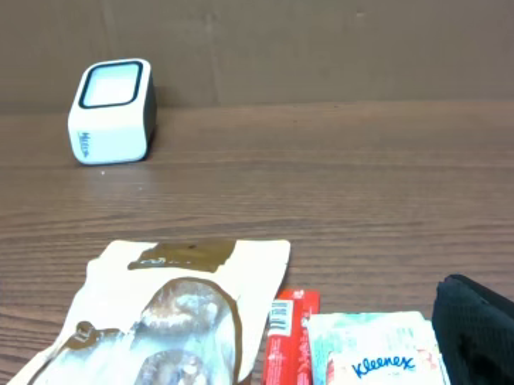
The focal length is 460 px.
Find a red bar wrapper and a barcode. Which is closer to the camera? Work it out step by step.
Red bar wrapper: pixel (288, 357), depth ≈ 27.2 cm
Barcode: pixel (282, 306), depth ≈ 30.8 cm
Compare the depths: 27.2 < 30.8
Closer to the camera: red bar wrapper
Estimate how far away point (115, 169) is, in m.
0.532
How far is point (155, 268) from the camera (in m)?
0.329
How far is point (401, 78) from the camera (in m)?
0.591
